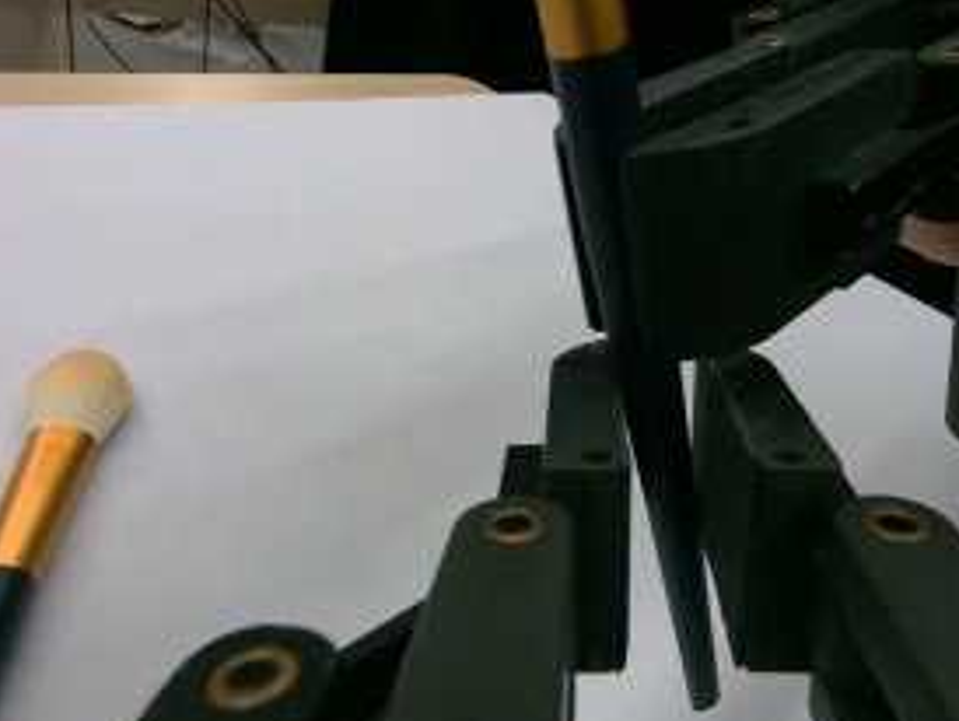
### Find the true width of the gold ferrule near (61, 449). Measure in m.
0.015

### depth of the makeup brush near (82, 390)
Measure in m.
0.211

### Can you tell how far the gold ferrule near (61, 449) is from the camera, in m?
0.196

